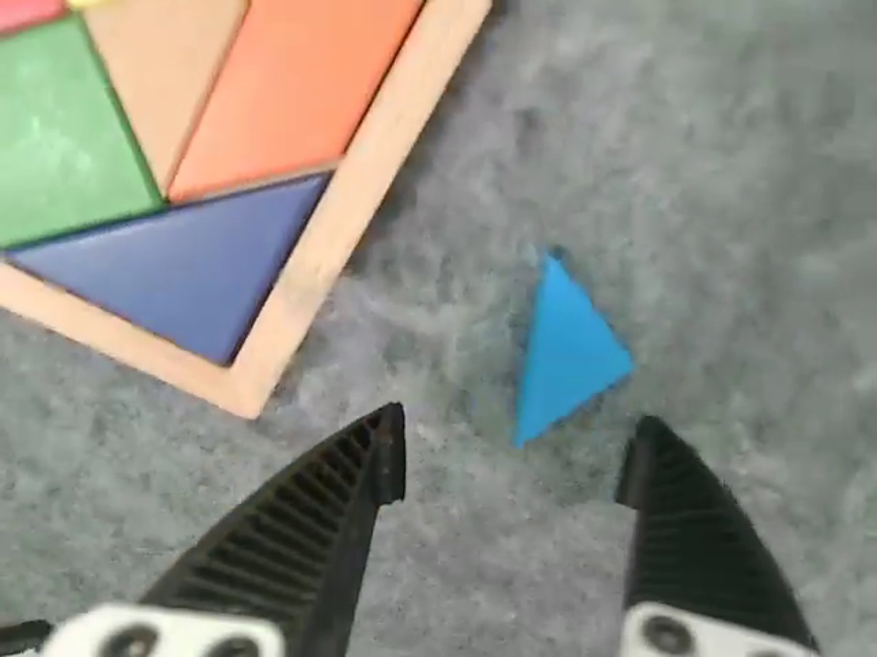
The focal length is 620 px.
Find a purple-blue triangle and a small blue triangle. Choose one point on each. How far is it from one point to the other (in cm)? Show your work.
Purple-blue triangle: at (187, 273), depth ≈ 12.7 cm
Small blue triangle: at (577, 356), depth ≈ 14.0 cm
Gap across the image ≈ 8.5 cm
Depth gap = 14.0 − 12.7 = 1.3 cm
Straight-line distance = √(gap across the image² + depth gap²) = √(8.5² + 1.3²) = 8.6 cm
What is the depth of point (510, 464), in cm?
15.8
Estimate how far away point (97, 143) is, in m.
0.116
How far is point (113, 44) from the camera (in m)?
0.111
